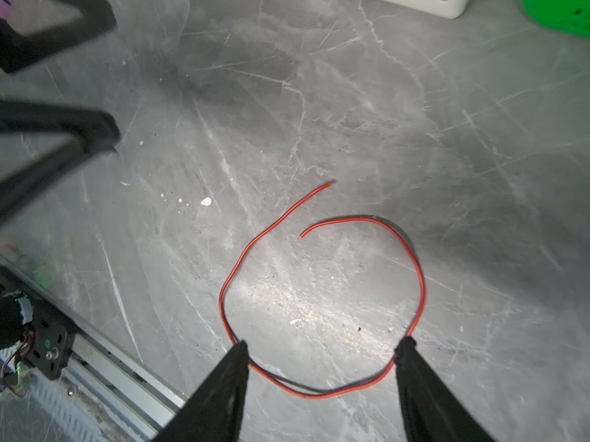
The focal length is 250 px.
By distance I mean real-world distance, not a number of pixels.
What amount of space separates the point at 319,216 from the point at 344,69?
125mm

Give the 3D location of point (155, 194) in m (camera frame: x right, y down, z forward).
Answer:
(-0.161, -0.030, 0.303)

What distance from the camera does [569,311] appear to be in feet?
0.498

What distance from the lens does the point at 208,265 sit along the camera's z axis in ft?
0.886

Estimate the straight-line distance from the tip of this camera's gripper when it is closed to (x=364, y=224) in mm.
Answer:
131

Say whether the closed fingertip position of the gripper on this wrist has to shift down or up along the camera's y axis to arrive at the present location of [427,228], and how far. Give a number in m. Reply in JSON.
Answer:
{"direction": "up", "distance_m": 0.043}

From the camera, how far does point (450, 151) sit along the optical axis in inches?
7.16

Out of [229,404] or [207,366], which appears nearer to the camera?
[229,404]

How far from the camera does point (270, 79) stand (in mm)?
246

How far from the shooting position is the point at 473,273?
0.572 feet

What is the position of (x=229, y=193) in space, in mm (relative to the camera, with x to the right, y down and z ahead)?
(-66, -27, 262)

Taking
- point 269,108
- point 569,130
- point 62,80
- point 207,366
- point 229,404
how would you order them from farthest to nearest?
point 62,80, point 207,366, point 269,108, point 569,130, point 229,404

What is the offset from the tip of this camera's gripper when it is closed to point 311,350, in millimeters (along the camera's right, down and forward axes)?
(7, 59, 127)

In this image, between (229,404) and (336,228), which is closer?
(229,404)

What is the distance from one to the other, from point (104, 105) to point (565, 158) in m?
0.484

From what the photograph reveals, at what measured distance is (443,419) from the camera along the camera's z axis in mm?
60

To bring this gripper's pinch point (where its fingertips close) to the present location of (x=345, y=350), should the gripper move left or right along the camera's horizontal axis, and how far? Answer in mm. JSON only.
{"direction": "right", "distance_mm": 36}

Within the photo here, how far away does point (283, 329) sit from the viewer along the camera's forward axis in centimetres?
23.4

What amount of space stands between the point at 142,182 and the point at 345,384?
0.300 meters

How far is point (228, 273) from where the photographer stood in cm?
25.9

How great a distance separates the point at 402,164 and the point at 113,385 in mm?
404

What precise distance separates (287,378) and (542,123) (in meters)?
0.278

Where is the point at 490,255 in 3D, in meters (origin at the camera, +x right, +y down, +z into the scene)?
(0.144, 0.024, 0.170)

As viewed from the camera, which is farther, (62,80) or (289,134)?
(62,80)

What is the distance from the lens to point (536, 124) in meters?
0.160

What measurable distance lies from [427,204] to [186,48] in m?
0.303

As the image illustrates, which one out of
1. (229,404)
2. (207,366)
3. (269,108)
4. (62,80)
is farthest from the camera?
(62,80)
